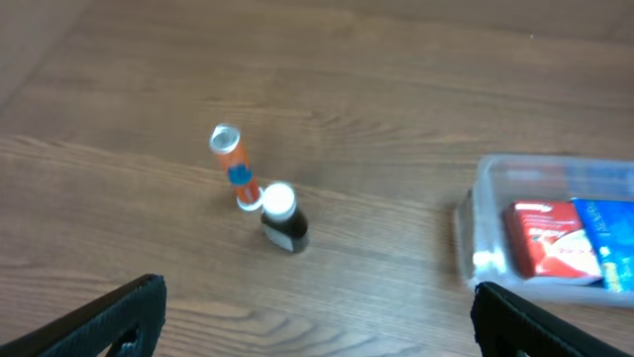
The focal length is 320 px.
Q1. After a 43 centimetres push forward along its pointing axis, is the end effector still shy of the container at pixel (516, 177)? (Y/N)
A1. N

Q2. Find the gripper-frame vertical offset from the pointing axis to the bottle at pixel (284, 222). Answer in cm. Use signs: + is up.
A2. -10.2

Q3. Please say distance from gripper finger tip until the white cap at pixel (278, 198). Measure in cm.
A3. 20.4

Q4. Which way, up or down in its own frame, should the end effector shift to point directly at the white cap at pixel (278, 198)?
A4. down

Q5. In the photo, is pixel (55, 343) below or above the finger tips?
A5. below

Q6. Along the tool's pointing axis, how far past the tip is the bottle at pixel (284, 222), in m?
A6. 0.191

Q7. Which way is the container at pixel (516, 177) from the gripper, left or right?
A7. right

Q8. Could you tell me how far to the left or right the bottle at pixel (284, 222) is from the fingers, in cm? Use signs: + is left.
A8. 3.3

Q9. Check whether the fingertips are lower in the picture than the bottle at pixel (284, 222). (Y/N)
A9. Y

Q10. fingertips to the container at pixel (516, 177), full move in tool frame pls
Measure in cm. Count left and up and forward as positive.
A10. -21.9, -8.1, 24.9

